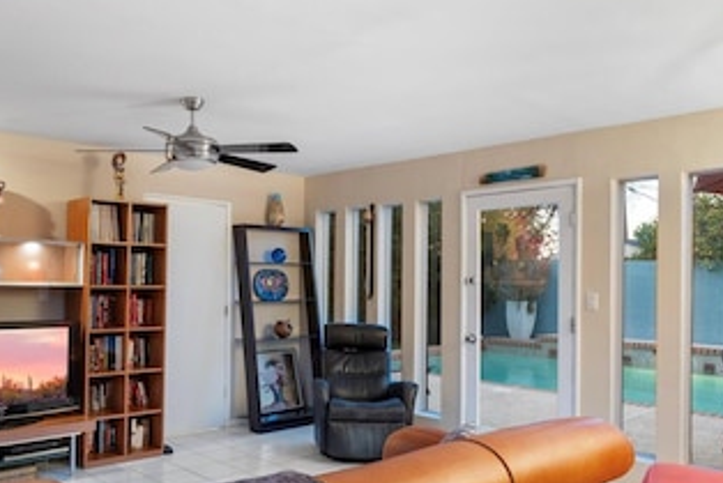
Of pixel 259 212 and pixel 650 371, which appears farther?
pixel 259 212

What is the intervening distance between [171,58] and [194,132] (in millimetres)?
632

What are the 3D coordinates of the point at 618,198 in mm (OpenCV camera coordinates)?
(1672, -268, 4743)

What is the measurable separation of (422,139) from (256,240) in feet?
6.37

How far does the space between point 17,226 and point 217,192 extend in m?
1.83

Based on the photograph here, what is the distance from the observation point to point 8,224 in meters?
4.57

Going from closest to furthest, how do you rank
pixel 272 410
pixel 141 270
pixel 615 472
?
pixel 615 472, pixel 141 270, pixel 272 410

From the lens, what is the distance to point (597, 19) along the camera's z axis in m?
2.91

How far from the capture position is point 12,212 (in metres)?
4.60

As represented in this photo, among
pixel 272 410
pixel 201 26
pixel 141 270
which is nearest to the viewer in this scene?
pixel 201 26

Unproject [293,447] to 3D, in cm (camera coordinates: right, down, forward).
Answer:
(-57, 169, 529)

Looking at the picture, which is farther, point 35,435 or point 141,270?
point 141,270

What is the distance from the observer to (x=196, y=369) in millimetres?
5654

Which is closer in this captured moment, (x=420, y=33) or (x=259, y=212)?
(x=420, y=33)

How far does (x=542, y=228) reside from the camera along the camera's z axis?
5128mm

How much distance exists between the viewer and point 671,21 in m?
2.97

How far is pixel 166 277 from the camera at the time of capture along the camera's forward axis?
206 inches

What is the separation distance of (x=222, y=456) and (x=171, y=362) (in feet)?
3.30

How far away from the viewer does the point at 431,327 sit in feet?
19.2

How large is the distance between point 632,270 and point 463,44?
7.65 feet

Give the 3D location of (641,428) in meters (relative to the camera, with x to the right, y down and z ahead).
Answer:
(2.07, 1.43, 5.27)

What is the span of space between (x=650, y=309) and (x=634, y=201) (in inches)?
28.8

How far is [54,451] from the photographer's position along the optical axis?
168 inches
